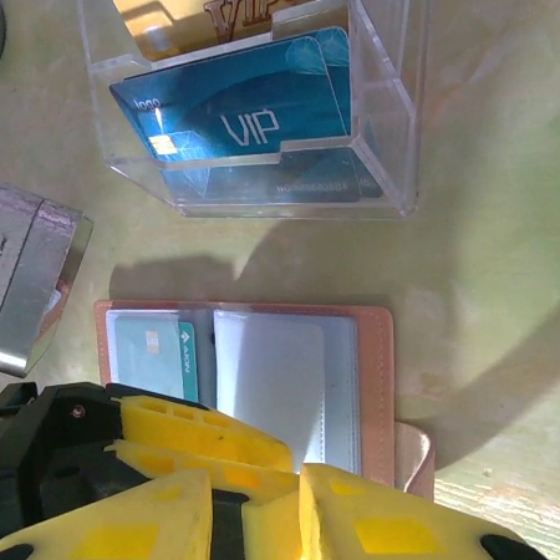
Query: Compared to the teal credit card at (149, 355), does the blue credit card at (244, 118) lie to the left or the right in this wrist-camera image?
Result: Right
Query: I need the image direction: is the blue credit card at (244, 118) up or down from the teal credit card at (149, 355) in this shot?
Result: Up
Query: Would moving the gripper ahead by 97 millimetres leave its fingertips short of the teal credit card at (149, 355)?
Result: Yes
